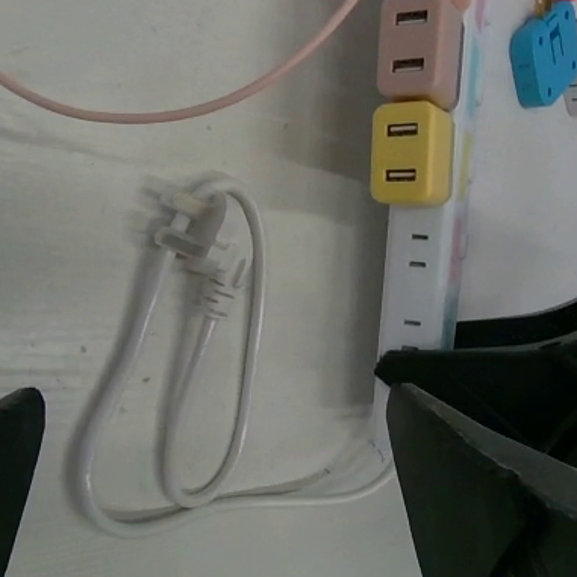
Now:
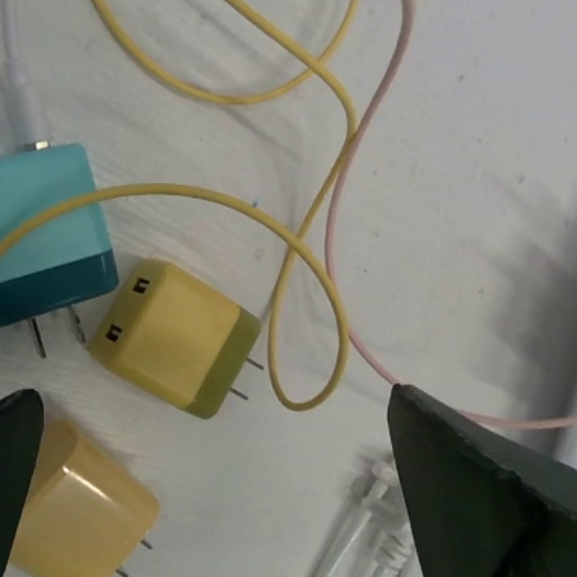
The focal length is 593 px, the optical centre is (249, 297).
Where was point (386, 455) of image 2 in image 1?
[185, 187]
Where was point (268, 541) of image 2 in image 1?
[42, 302]
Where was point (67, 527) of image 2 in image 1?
out of view
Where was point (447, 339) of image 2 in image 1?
[229, 31]
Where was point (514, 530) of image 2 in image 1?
on the gripper
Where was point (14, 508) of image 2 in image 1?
on the gripper
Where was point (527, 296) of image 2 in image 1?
out of view
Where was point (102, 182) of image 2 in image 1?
out of view
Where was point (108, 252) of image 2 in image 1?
out of view
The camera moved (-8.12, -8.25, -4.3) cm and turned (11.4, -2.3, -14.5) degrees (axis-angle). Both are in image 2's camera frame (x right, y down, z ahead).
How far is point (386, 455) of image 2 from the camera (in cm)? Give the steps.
Same point in image 1: (185, 187)
Lens distortion: small
Without the rotation = (185, 187) rotated by (-11.4, 2.3, 14.5) degrees = (224, 296)
Disparity in x = 224 - 386 = -162 px
Pixels from centre = 224 - 249 = -25 px
Depth = (focal length · move right - pixels from centre · move ahead) / disparity = (593 · (-8.12) - (-25) · (-4.3)) / (-162) = (-4815.16 - 107.5) / (-162) = -4922.66 / (-162) = 30.4 cm
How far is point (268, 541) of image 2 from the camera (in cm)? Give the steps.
Same point in image 1: (42, 302)
Lens distortion: small
Without the rotation = (42, 302) rotated by (-11.4, 2.3, 14.5) degrees = (56, 370)
Disparity in x = 56 - 268 = -212 px
Pixels from centre = 56 - 249 = -193 px
Depth = (focal length · move right - pixels from centre · move ahead) / disparity = (593 · (-8.12) - (-193) · (-4.3)) / (-212) = (-4815.16 - 829.9) / (-212) = -5645.06 / (-212) = 26.6 cm
